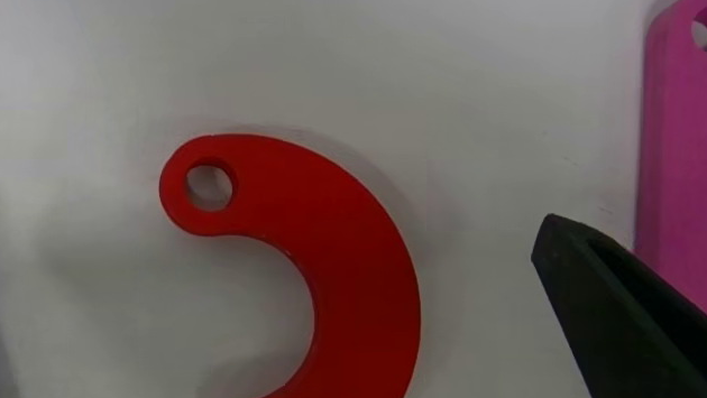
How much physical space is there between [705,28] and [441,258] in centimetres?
6.7

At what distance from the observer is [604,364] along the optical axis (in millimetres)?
107

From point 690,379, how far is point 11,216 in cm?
11.3

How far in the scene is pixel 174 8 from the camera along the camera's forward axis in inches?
5.57

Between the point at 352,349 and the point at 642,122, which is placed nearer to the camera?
the point at 352,349

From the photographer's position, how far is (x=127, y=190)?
0.136m

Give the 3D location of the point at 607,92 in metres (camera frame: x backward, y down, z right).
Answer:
(-0.154, -0.020, 0.047)

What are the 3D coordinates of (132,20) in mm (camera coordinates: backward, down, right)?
(-140, -35, -43)

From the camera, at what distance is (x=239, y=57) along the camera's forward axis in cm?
14.3

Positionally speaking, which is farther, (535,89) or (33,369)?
(535,89)

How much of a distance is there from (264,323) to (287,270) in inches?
0.44

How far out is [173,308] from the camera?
13.5 cm

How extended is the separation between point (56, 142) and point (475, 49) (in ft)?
0.273

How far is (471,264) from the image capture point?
146mm

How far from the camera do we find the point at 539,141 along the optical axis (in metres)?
0.151

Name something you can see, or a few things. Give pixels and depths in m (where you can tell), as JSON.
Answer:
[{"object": "long pink strip", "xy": [698, 207], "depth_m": 0.147}, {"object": "red half-ring", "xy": [368, 314]}]

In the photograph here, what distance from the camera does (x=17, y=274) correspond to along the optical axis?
0.426 ft

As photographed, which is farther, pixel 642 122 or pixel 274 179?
pixel 642 122
